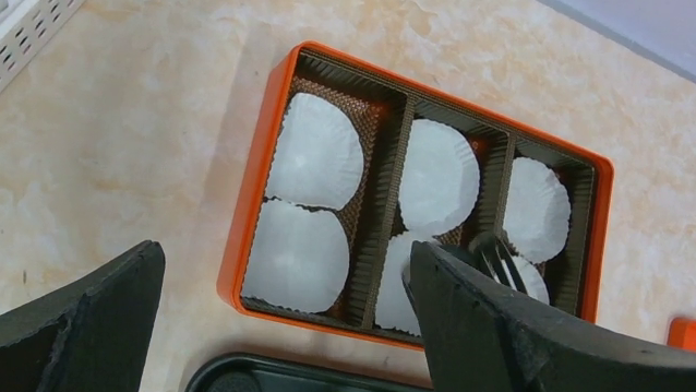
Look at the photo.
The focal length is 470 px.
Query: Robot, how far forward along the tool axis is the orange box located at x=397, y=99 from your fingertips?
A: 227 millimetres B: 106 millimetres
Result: A
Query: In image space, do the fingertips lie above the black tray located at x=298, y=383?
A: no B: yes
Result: B
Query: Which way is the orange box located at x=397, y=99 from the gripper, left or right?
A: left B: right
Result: B
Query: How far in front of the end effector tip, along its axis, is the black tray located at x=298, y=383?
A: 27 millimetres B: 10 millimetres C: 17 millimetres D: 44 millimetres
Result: D
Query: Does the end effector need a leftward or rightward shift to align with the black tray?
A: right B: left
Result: A
